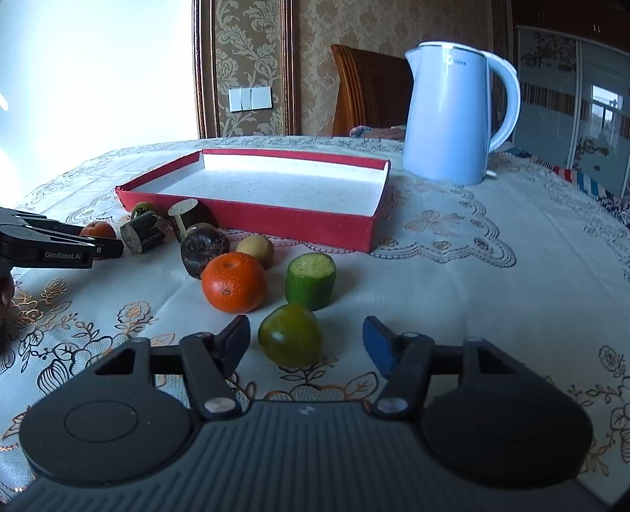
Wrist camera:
The green fruit near (291, 334) lies at roughly 137 millimetres from the camera.
The blue kettle near (453, 114) sits 379 millimetres from the camera.
The picture puts the spot at (242, 121) at a depth of 1049 millimetres.
The range from the camera to the spot at (443, 160) is 415 millimetres.
Relative to the camera, the spot at (288, 7) sits at a depth of 899 millimetres.
